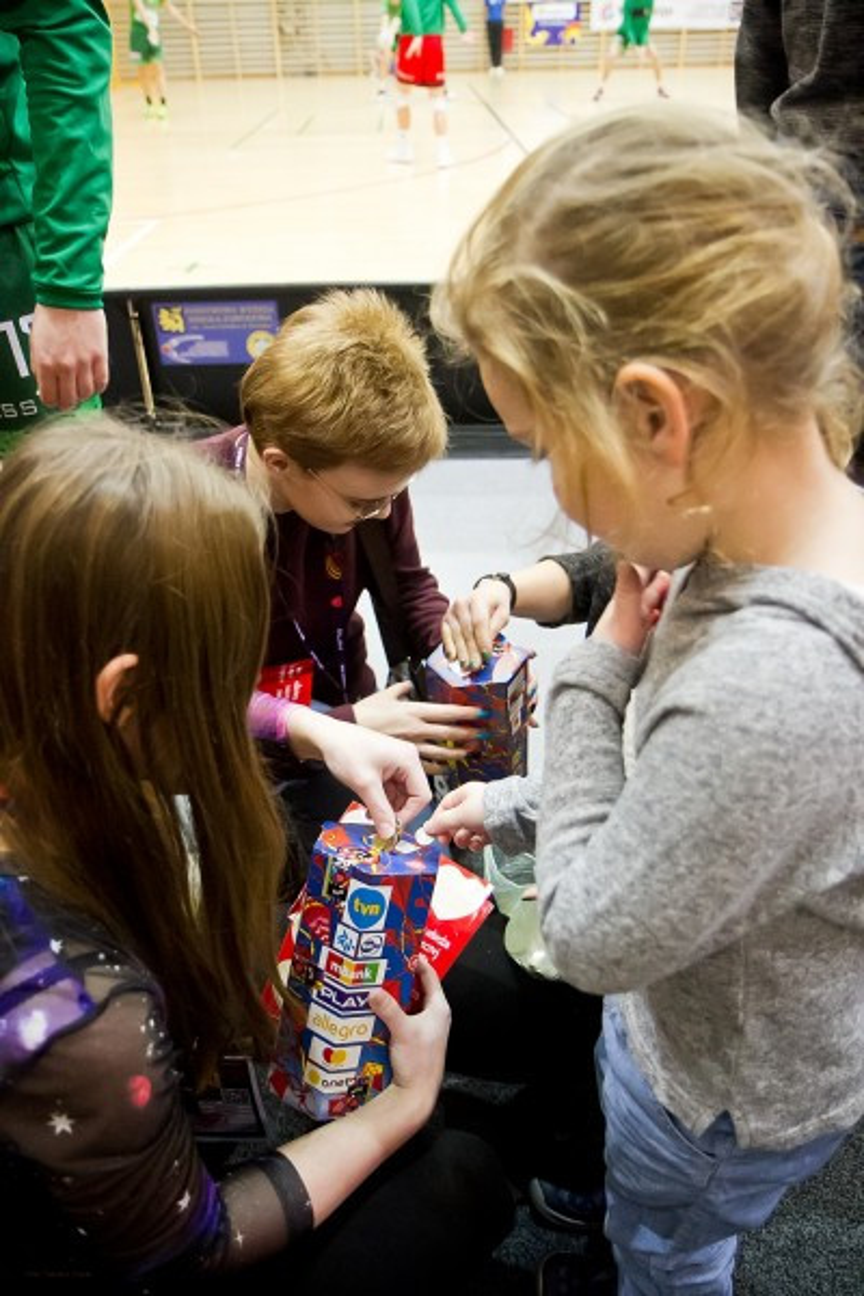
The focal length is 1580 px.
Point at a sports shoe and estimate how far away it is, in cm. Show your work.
Location: (575, 1275)
Opposite edges: (538, 1273), (616, 1279)
Span in the image = sqrt((616 - 538)^2 + (1279 - 1273)^2) = 78 px
True span ≈ 7.3 cm
Distance from the camera = focal length * true span / span in the image = 1580 * 7.3 / 78 = 147.9 cm
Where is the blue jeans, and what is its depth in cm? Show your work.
Location: (683, 1182)
Opposite edges: (605, 1005), (731, 1292)
Span in the image = sqrt((731 - 605)^2 + (1292 - 1005)^2) = 313 px
True span ≈ 25.0 cm
Distance from the camera = focal length * true span / span in the image = 1580 * 25.0 / 313 = 126.2 cm
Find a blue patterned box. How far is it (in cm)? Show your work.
Location: (351, 966)
Opposite edges: (312, 1115), (372, 830)
Span in the image = sqrt((372 - 312)^2 + (1115 - 830)^2) = 291 px
True span ≈ 23.3 cm
Distance from the camera = focal length * true span / span in the image = 1580 * 23.3 / 291 = 126.5 cm
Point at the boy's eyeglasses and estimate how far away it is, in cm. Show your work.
Location: (359, 504)
Opposite edges: (307, 474), (387, 506)
Span in the image = sqrt((387 - 307)^2 + (506 - 474)^2) = 86 px
True span ≈ 9.1 cm
Distance from the camera = focal length * true span / span in the image = 1580 * 9.1 / 86 = 167.2 cm
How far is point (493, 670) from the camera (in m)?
1.62
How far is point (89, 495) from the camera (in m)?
1.07
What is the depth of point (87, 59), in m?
1.69
